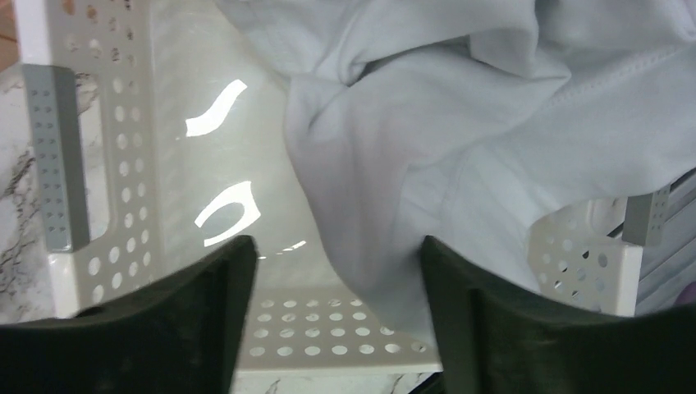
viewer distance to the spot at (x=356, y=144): 6.0 inches
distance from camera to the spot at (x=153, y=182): 8.9 inches
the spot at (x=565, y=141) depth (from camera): 7.5 inches
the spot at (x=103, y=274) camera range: 7.0 inches
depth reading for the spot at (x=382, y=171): 5.7 inches
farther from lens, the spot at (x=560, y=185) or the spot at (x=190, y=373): the spot at (x=560, y=185)
